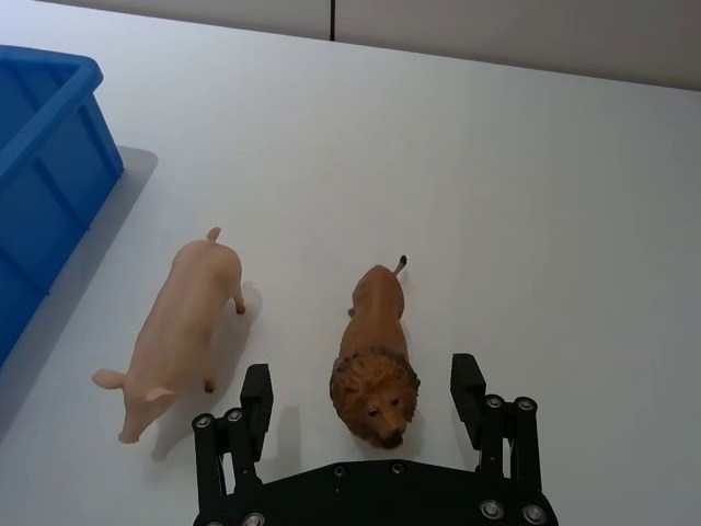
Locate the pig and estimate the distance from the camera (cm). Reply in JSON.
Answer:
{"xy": [181, 330], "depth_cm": 17.8}

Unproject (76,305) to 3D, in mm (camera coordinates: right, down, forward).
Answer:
(-146, 22, 231)

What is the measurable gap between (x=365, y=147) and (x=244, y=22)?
217 mm

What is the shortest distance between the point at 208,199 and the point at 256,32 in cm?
22.4

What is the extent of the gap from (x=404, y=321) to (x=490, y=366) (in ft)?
0.164

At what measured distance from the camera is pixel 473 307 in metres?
0.246

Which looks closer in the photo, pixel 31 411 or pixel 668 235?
pixel 31 411

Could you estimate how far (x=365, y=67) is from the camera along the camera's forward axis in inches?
15.32

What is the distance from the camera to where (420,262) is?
26.3cm

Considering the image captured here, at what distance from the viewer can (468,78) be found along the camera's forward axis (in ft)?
1.269

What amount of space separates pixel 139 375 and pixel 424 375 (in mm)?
132

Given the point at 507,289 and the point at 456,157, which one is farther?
the point at 456,157

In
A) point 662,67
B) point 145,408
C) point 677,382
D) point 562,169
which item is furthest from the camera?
point 662,67

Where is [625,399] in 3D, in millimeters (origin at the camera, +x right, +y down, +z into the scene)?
(141, 69, 216)

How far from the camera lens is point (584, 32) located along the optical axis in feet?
1.230

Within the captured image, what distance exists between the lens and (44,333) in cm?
22.0

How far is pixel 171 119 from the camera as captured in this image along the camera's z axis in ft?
1.093

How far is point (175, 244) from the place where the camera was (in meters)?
0.260
